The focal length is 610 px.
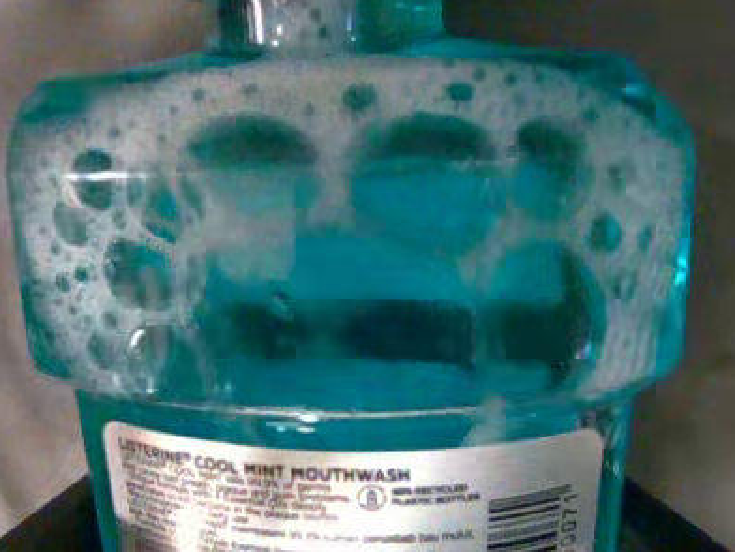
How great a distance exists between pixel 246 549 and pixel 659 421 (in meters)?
0.078

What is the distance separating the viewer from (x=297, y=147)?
5.2 centimetres

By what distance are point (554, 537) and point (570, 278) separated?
0.027 m

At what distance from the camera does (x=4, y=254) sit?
10.7 cm

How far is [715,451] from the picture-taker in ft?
0.350

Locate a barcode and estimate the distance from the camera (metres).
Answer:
(529,549), 0.062 metres

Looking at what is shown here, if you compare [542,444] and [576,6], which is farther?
[576,6]

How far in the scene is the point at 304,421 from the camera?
2.21 inches

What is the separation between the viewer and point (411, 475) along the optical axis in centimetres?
5.7

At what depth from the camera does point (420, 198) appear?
0.170ft

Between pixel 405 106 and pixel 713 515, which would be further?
pixel 713 515

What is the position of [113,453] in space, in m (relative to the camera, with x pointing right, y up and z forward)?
(-0.026, -0.018, 0.063)

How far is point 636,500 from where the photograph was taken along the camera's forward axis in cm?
8.0

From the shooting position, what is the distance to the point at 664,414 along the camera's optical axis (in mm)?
105

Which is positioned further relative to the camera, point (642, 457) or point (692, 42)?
point (642, 457)

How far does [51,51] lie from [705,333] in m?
0.115

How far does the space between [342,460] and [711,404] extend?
0.078 meters

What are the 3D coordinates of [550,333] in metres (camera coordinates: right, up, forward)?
(0.017, -0.005, 0.057)
